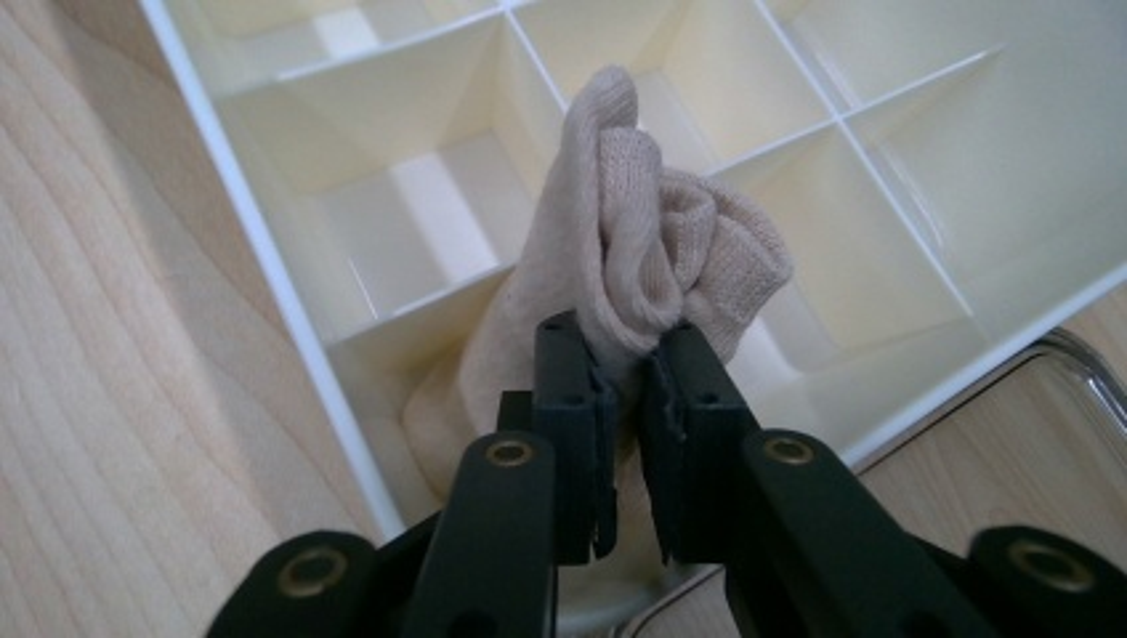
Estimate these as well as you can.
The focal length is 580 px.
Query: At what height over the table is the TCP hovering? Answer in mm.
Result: 53 millimetres
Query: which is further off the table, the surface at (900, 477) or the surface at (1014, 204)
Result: the surface at (1014, 204)
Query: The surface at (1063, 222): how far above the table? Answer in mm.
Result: 35 millimetres
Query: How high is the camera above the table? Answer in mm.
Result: 160 millimetres
